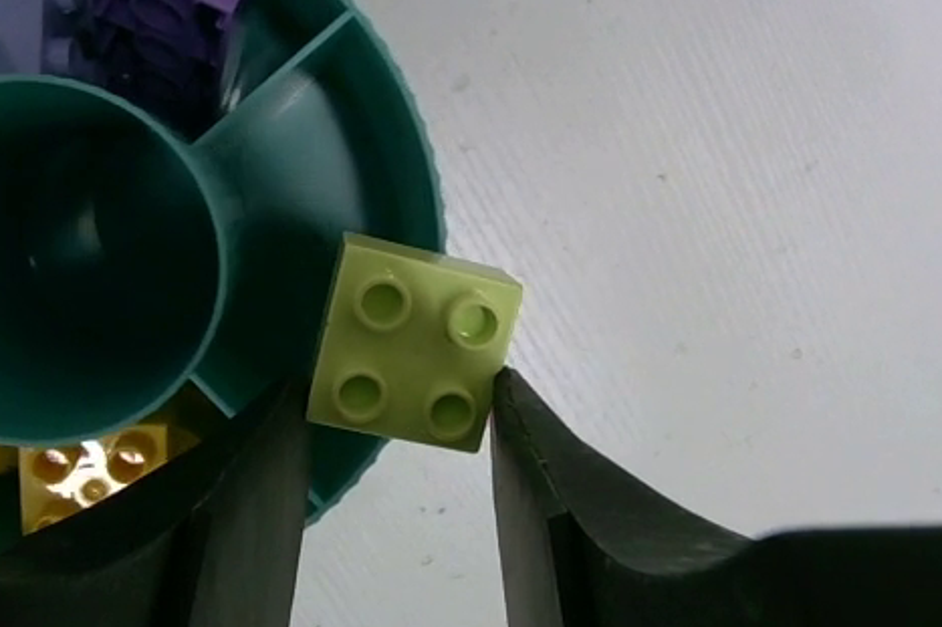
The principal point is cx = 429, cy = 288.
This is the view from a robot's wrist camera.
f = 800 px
<question>To reach the central cup, what x, y, z offset in centimetres should be added to the fingertip position? Axes are the camera's: x right, y down, z forward.</question>
<answer>-9.8, -2.8, 5.4</answer>
